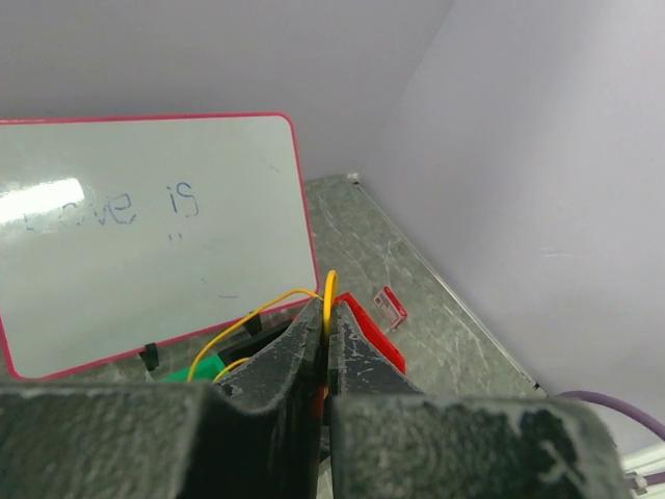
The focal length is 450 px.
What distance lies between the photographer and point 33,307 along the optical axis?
52.2 centimetres

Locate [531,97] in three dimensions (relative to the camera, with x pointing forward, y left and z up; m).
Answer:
(0.781, -0.353, 0.270)

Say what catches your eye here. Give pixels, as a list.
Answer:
- yellow cable (329, 294)

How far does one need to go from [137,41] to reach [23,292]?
0.327 metres

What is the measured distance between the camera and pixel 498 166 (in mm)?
858

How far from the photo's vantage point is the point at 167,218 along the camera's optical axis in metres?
0.605

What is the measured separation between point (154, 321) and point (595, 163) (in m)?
0.729

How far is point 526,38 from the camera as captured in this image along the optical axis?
0.763 metres

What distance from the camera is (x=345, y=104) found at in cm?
89.0

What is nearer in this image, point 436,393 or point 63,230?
point 63,230

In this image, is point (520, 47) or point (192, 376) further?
point (520, 47)

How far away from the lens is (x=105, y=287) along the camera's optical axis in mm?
563

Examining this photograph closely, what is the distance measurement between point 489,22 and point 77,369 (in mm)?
852

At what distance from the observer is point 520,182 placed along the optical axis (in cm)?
83.4

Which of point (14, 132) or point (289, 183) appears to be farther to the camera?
point (289, 183)

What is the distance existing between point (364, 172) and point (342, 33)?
0.409 m

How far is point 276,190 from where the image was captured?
0.694 meters

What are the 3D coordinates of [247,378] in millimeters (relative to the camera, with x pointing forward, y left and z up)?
(81, 15, -23)
